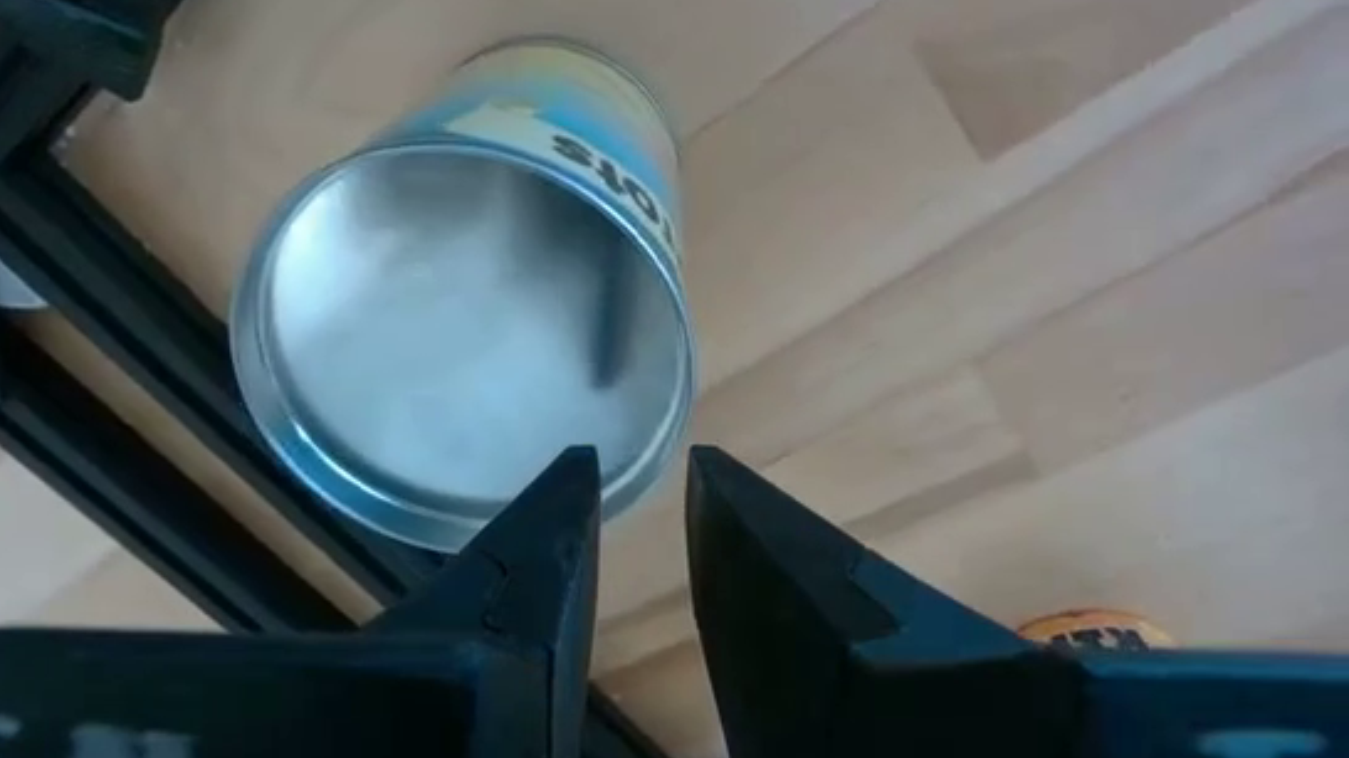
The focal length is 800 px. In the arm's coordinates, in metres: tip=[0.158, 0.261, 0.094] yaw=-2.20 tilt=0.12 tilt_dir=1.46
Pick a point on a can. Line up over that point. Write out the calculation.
Can: at (463, 337)
Spot straight below the gripper: (641, 437)
Gap right in the image ≈ -0.027 m
Gap up in the image ≈ 0.015 m
Image right, in the arm's axes = (cos(yaw), sin(yaw)) = (cos(-2.20), sin(-2.20)) = (-0.589, -0.808)
Image up, in the arm's axes = (-sin(yaw), cos(yaw)) = (0.808, -0.589)
Move = gap right · image right + gap up · image up = -0.027 · (-0.589, -0.808) + 0.015 · (0.808, -0.589) = (0.028, 0.013) m
Target = tip + move = (0.158, 0.261) + (0.028, 0.013) = (0.186, 0.274) m
Distance to move = √(0.028² + 0.013²) = 0.031 m
Already lined up (within 0.02 m)? 0.031 ≥ 0.02, so no
